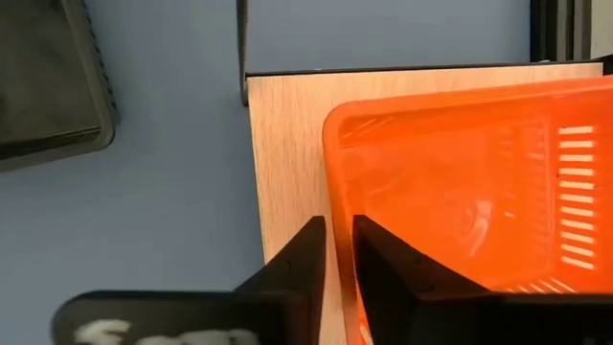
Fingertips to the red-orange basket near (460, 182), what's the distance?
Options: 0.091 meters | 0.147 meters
0.091 meters
